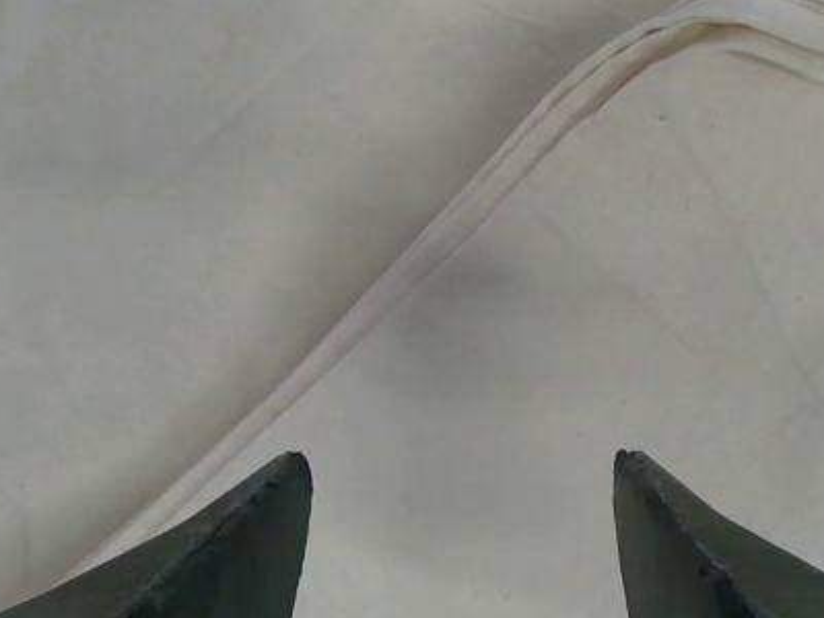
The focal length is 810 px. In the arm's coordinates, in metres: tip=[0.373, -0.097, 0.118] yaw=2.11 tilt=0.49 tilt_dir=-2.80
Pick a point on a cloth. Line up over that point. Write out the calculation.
Cloth: pixel (167, 87)
Going straight down, the gripper lands at: (441, 297)
Gap right in the image ≈ -0.071 m
Gap up in the image ≈ 0.060 m
Image right, in the arm's axes = (cos(yaw), sin(yaw)) = (cos(2.11), sin(2.11)) = (-0.513, 0.858)
Image up, in the arm's axes = (-sin(yaw), cos(yaw)) = (-0.858, -0.513)
Move = gap right * image right + gap up * image up = -0.071 * (-0.513, 0.858) + 0.060 * (-0.858, -0.513) = (-0.015, -0.092) m
New position = tip + move = (0.373, -0.097) + (-0.015, -0.092) = (0.358, -0.189) m
Distance to move = sqrt((-0.015)^2 + (-0.092)^2) = 0.093 m
Lined up before the move (within 0.02 m)? 0.093 >= 0.02, so no
